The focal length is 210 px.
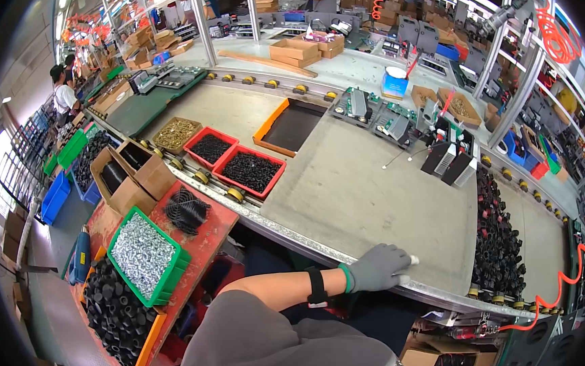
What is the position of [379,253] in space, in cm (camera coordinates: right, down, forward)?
(17.2, 14.0, 37.0)

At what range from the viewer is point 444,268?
37.1 centimetres

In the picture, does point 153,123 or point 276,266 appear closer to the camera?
point 276,266

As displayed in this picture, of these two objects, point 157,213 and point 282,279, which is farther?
point 157,213

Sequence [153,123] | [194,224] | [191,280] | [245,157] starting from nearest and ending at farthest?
1. [191,280]
2. [194,224]
3. [245,157]
4. [153,123]

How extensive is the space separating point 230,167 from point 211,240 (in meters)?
0.234

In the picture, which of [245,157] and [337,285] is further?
[245,157]

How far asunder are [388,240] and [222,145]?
1.985ft

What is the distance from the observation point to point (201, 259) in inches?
17.59

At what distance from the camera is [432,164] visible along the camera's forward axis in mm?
496

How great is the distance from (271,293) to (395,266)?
23.5 centimetres

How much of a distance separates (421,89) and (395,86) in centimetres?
17.5

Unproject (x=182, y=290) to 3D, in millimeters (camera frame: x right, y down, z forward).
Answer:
(-267, 257, 402)

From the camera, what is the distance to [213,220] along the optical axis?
0.499 metres

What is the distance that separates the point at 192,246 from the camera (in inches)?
18.36

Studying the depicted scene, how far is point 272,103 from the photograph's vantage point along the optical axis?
88.4cm

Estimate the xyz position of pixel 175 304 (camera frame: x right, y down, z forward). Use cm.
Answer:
(-28.4, 29.2, 37.9)

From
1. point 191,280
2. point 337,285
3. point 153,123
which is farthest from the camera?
point 153,123

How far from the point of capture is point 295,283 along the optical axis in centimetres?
32.7

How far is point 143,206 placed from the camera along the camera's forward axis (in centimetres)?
49.5

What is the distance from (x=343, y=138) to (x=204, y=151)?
1.571 feet

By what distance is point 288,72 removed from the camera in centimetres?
86.8

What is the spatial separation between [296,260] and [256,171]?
1.109 ft
